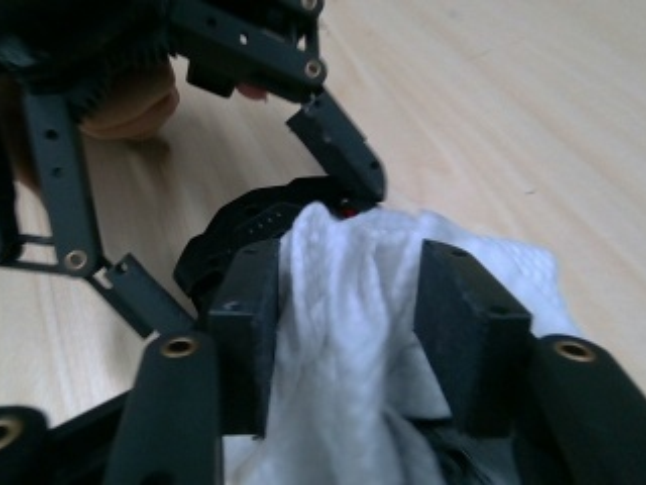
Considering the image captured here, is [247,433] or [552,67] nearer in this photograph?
[247,433]

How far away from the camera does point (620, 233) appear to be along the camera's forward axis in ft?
0.598

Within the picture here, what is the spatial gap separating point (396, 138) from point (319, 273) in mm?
136

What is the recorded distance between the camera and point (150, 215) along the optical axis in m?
0.188

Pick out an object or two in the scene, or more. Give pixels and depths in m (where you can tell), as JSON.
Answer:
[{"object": "crumpled white wipe", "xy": [344, 273]}, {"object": "car", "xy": [247, 229], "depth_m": 0.134}]

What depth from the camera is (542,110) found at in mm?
228

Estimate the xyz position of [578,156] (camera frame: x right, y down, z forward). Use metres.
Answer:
(0.119, -0.040, 0.208)

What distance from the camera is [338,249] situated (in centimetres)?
10.3

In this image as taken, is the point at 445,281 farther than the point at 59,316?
No

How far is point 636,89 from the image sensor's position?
0.779ft

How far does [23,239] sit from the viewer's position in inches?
4.61

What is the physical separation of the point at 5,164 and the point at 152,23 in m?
0.058

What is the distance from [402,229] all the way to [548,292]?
38 mm

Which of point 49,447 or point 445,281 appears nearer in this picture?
point 49,447

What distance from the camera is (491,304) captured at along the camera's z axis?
7.1 cm

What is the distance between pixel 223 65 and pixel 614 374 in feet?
0.413

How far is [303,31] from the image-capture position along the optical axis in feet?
0.480

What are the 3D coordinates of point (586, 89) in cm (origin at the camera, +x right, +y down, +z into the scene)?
(14.0, -8.1, 23.8)
